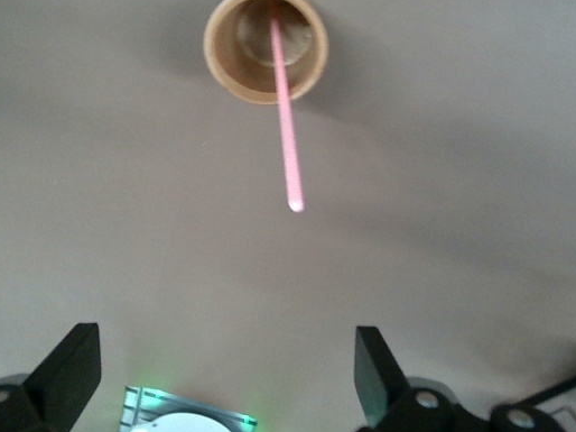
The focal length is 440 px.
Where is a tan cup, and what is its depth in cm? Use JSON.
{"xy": [237, 40], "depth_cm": 38.5}
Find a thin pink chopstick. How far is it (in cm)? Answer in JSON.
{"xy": [294, 186], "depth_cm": 25.1}
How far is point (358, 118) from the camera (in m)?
0.434
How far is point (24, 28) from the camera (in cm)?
43.0
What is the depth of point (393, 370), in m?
0.118
